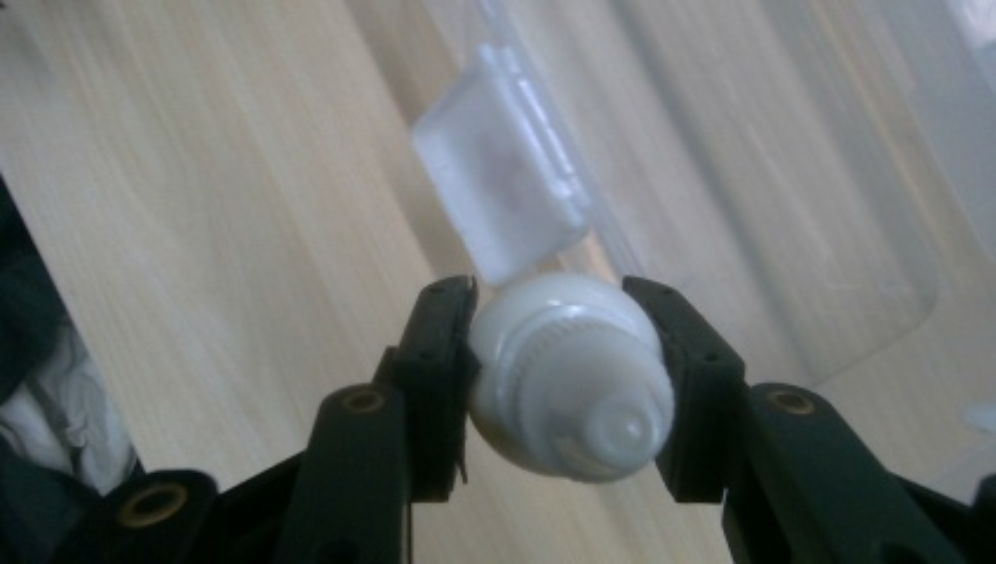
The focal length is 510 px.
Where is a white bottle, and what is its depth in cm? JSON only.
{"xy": [571, 398], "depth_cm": 7.0}
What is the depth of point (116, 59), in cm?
24.0
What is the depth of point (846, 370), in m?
0.264
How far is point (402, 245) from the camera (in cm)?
24.7
